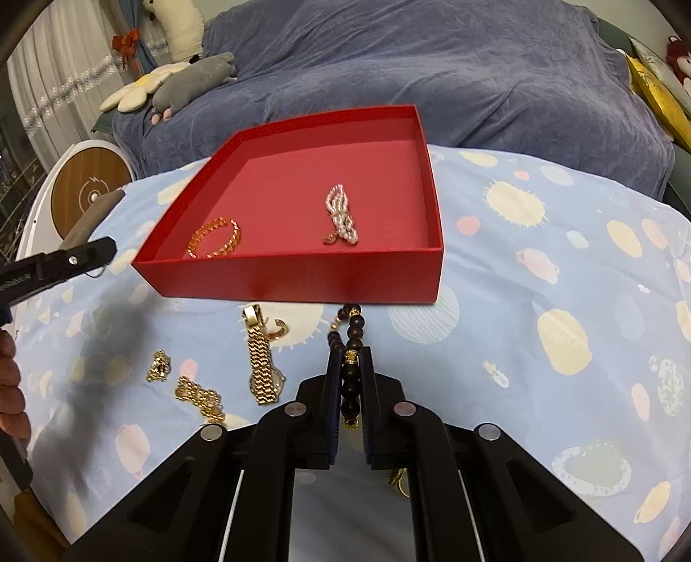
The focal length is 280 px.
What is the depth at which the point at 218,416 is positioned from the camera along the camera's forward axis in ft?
0.478

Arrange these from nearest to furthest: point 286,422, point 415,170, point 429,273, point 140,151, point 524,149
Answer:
1. point 286,422
2. point 429,273
3. point 415,170
4. point 524,149
5. point 140,151

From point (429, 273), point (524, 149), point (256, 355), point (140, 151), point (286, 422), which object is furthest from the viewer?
point (140, 151)

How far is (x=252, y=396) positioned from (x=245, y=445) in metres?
0.098

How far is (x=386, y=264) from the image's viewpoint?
0.142m

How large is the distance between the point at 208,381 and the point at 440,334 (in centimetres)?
15.7

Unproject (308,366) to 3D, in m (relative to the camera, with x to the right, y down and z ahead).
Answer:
(-0.023, 0.052, 0.161)

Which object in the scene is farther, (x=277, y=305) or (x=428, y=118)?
(x=428, y=118)

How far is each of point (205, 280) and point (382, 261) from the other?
0.420 ft

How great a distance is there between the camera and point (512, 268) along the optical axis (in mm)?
175

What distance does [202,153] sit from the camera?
0.832 metres

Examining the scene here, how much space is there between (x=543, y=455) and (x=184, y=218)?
13.92 inches

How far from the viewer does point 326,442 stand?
0.211 feet

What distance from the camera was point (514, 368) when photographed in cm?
13.5

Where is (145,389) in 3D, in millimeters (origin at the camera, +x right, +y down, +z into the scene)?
(-159, 85, 162)

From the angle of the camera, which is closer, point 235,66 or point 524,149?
point 524,149

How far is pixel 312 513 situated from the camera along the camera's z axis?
0.106 meters

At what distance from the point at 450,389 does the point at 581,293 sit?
130 millimetres

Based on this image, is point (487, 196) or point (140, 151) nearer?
point (487, 196)

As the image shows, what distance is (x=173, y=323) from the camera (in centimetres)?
19.7

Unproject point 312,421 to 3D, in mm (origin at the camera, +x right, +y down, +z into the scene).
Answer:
(-10, 41, 72)

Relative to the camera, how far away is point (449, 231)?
0.676 ft

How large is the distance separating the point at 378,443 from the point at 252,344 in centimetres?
12.8
